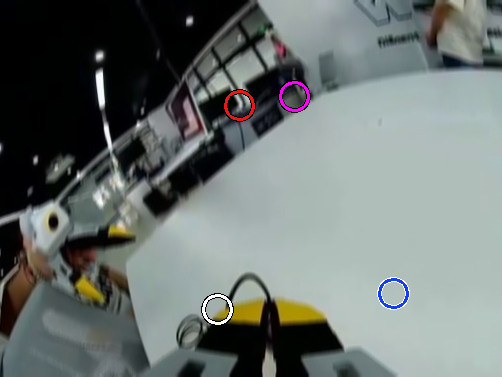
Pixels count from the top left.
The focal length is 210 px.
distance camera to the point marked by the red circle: 283.1cm
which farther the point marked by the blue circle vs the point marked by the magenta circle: the point marked by the magenta circle
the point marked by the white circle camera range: 21.2cm
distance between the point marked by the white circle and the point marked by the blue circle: 18.6cm
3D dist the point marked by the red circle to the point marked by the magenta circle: 87.9cm
